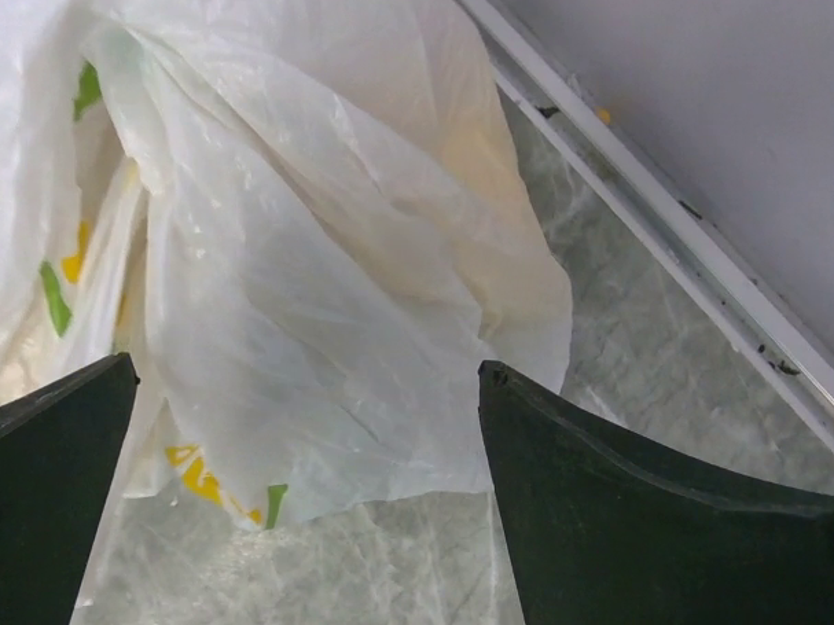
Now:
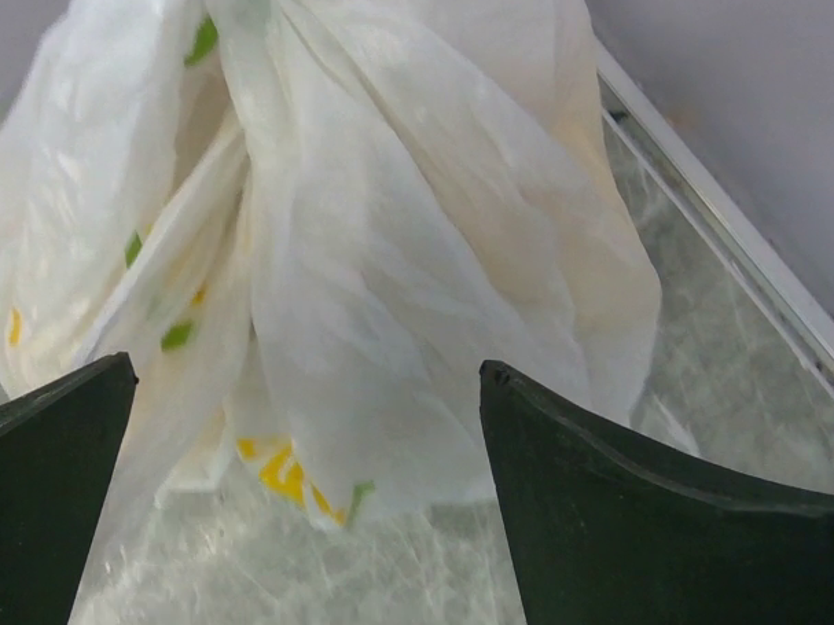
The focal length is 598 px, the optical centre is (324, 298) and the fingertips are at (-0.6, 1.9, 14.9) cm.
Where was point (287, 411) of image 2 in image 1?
[181, 421]
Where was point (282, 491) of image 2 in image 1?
[204, 495]
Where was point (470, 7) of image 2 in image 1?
[329, 34]
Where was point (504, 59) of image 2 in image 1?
[371, 80]
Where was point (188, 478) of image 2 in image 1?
[136, 486]
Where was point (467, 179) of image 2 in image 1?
[338, 194]
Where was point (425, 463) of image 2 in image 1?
[333, 465]
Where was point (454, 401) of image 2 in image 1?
[351, 406]
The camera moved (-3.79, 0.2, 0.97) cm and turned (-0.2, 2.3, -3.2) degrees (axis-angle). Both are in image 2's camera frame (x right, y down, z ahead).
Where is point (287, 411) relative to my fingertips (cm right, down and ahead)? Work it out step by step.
Match in image 1: (181, 421)
Lens distortion: small
With the camera's turn undone = (181, 421) rotated by (0.2, -2.3, 3.2) degrees = (149, 411)
Disparity in x = 149 - 287 = -138 px
Pixels from centre = 149 - 324 = -175 px
Depth = (focal length × move right - pixels from centre × move ahead) / disparity = (598 × (-3.79) - (-175) × 0.97) / (-138) = (-2266.42 - (-169.75)) / (-138) = -2096.67 / (-138) = 15.2 cm
Right of the camera = (x - centre x) × depth / focal length = (287 - 324) × 15.2 / 598 = -0.9 cm
Down from the camera = (y - centre y) × depth / focal length = (411 - 298) × 15.2 / 598 = 2.9 cm
From the fingertips = (right, down, depth) - fingertips = (-0.9, 2.9, 15.2) - (-0.6, 1.9, 14.9) = (-0.3, 1.0, 0.3) cm
Between the fingers? yes
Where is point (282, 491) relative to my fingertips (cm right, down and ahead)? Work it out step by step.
Match in image 1: (204, 495)
Lens distortion: small
With the camera's turn undone = (204, 495) rotated by (0.2, -2.3, 3.2) degrees = (168, 487)
Disparity in x = 168 - 282 = -114 px
Pixels from centre = 168 - 324 = -156 px
Depth = (focal length × move right - pixels from centre × move ahead) / disparity = (598 × (-3.79) - (-156) × 0.97) / (-114) = (-2266.42 - (-151.32)) / (-114) = -2115.1 / (-114) = 18.6 cm
Right of the camera = (x - centre x) × depth / focal length = (282 - 324) × 18.6 / 598 = -1.3 cm
Down from the camera = (y - centre y) × depth / focal length = (491 - 298) × 18.6 / 598 = 6.0 cm
From the fingertips = (right, down, depth) - fingertips = (-1.3, 6.0, 18.6) - (-0.6, 1.9, 14.9) = (-0.7, 4.1, 3.7) cm
Between the fingers? no
